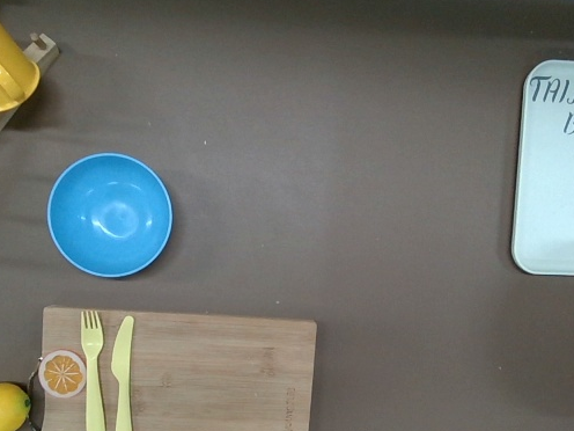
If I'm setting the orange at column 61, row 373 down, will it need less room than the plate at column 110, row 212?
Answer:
yes
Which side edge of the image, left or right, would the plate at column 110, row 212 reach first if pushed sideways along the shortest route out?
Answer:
left
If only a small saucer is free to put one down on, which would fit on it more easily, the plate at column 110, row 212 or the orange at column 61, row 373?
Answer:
the orange
